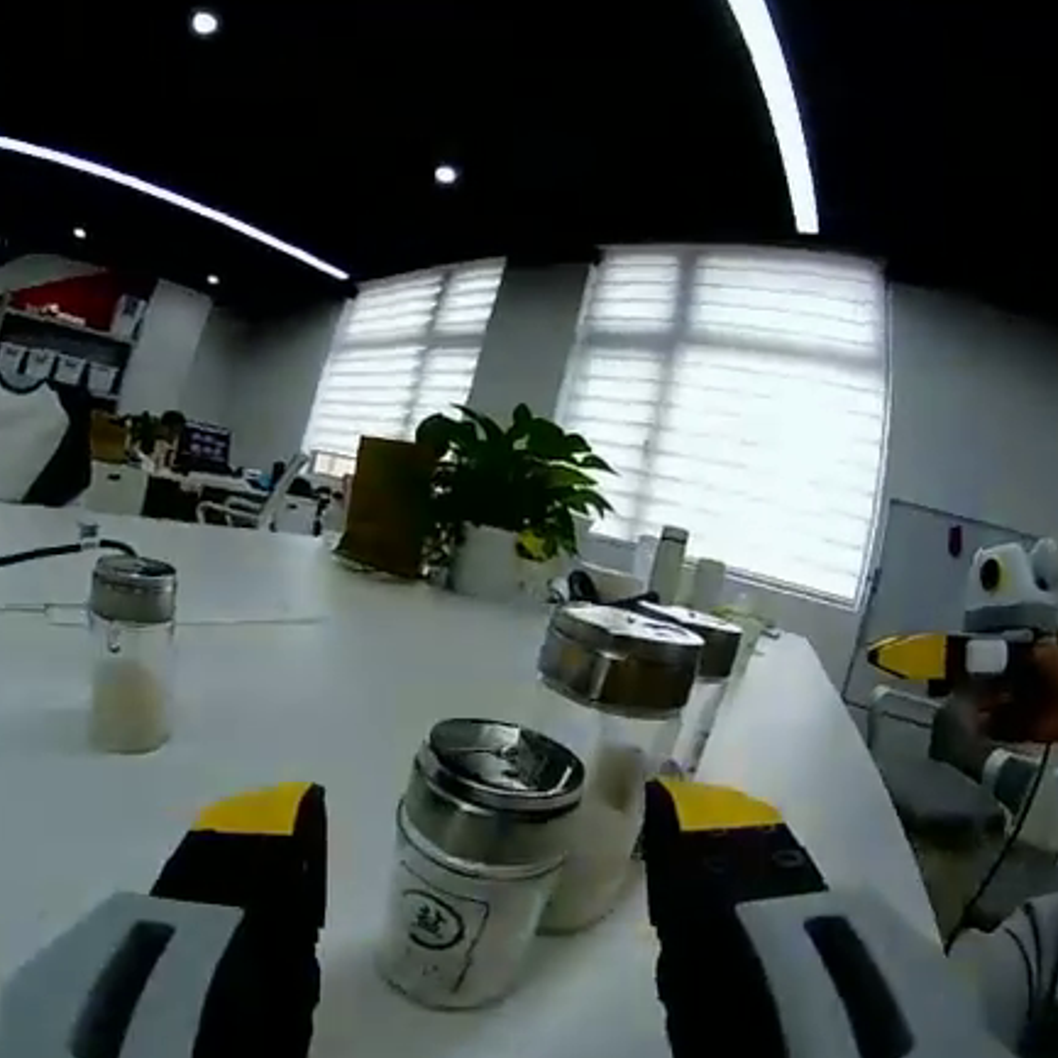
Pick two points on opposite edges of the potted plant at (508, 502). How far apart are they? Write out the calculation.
Real size: about 32.1 cm
Edge pixels: (431, 502), (607, 502)
Size in pixels = 607 - 431 = 176 px
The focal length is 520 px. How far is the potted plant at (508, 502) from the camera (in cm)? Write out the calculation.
Distance from the camera = focal length * real size / size in pixels = 520 * 32.1 / 176 = 94.8 cm
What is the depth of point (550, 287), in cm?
279.1
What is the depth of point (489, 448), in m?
0.92
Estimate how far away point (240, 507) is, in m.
2.59
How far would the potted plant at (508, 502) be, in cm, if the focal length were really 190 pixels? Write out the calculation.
Distance from the camera = focal length * real size / size in pixels = 190 * 32.1 / 176 = 34.7 cm
